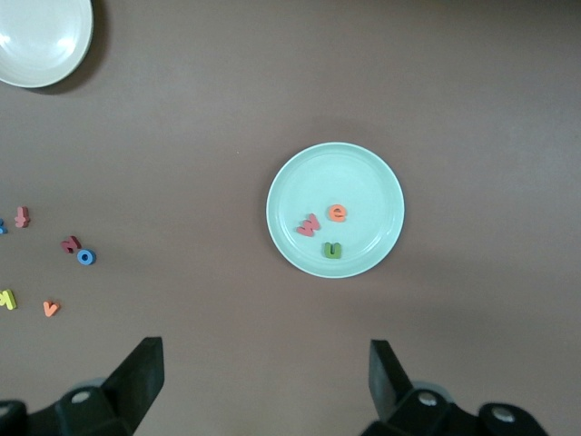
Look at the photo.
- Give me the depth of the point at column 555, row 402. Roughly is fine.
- Roughly 22 in from the viewpoint.
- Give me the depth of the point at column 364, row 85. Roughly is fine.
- Roughly 20 in from the viewpoint.
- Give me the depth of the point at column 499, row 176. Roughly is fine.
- Roughly 20 in from the viewpoint.
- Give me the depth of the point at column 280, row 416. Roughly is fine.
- Roughly 23 in from the viewpoint.
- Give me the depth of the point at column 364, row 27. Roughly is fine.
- Roughly 19 in from the viewpoint.
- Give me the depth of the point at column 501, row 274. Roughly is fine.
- Roughly 21 in from the viewpoint.
